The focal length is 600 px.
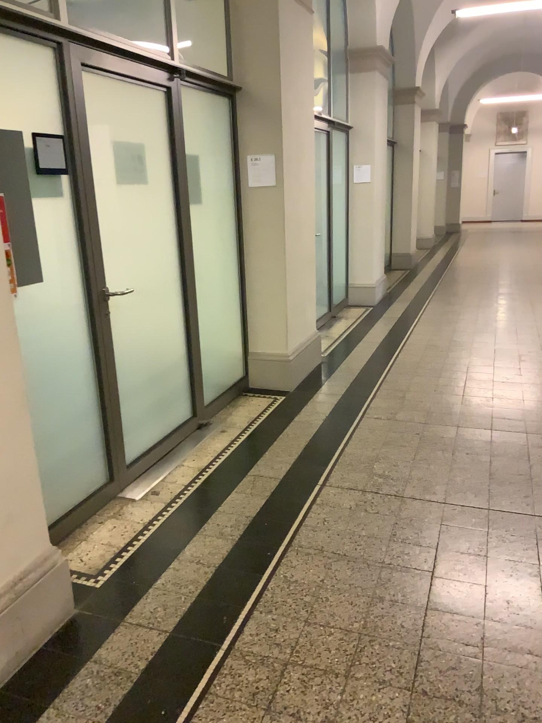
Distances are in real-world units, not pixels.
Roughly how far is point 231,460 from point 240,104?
98.2 inches

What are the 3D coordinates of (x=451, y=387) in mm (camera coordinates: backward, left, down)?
(-4555, -1376, 252)

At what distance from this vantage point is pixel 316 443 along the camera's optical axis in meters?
3.66

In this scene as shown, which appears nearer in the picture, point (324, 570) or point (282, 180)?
point (324, 570)

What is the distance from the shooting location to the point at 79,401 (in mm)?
2834

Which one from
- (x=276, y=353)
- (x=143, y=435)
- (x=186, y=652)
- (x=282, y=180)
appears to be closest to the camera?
(x=186, y=652)

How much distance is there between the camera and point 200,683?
6.23 feet

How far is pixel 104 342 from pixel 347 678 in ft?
6.04

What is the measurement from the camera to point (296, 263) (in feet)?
15.0

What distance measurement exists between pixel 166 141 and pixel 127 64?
53 centimetres

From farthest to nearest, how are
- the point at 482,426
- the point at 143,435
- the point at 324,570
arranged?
the point at 482,426
the point at 143,435
the point at 324,570

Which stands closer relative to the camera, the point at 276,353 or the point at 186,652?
the point at 186,652

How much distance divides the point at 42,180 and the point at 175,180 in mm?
1128

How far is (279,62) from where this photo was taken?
4.10 m

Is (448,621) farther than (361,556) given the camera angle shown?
No

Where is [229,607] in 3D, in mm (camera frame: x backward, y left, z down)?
(-2248, 154, 947)

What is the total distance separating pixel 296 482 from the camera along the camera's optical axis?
10.5 feet

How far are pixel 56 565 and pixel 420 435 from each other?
2308mm

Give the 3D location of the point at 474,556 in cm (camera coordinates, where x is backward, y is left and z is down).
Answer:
(-249, -85, 84)

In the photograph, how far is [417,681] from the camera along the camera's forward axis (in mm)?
1888

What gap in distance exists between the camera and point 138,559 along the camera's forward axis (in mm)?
2549

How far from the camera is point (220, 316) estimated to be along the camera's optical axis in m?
4.42

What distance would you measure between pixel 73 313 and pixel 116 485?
96 centimetres
